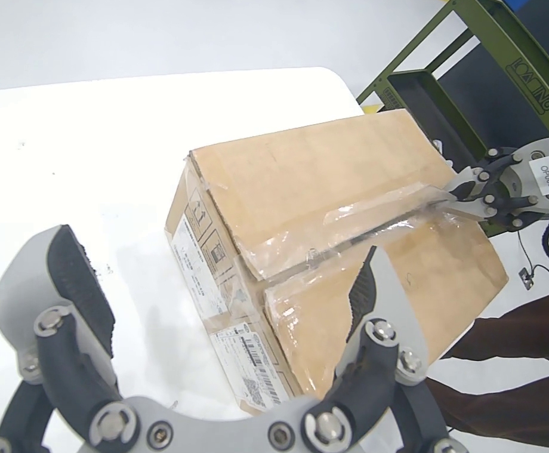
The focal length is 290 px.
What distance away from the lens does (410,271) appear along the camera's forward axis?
287mm

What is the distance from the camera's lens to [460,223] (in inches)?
13.70

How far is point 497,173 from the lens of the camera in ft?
1.013

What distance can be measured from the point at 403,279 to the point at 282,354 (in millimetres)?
142

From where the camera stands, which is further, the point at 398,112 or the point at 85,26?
the point at 85,26

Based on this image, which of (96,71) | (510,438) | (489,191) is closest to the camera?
(489,191)

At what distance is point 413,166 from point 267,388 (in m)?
0.287

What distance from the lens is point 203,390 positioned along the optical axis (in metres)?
0.306

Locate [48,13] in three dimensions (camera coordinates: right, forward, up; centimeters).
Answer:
(-99.5, 108.0, 96.6)

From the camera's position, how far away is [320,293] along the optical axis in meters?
0.230

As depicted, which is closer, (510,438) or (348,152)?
(348,152)

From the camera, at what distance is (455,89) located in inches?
54.24

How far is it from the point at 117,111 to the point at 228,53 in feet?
4.519

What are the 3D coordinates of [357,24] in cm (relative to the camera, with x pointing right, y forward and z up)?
(64.9, 234.7, 158.8)

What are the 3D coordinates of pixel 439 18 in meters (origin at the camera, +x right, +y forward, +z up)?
(0.501, 0.921, 0.632)

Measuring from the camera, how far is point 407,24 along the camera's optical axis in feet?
9.387

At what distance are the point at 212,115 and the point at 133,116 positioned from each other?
12.7cm

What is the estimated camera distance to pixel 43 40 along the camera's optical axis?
3.350 feet

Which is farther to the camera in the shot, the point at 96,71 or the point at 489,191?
the point at 96,71

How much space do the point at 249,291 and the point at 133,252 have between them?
0.192 meters

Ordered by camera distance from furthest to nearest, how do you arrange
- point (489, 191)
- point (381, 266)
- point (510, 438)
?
1. point (510, 438)
2. point (489, 191)
3. point (381, 266)

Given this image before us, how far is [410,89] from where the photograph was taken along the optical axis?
1.243m

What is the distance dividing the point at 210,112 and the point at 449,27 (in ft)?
13.178
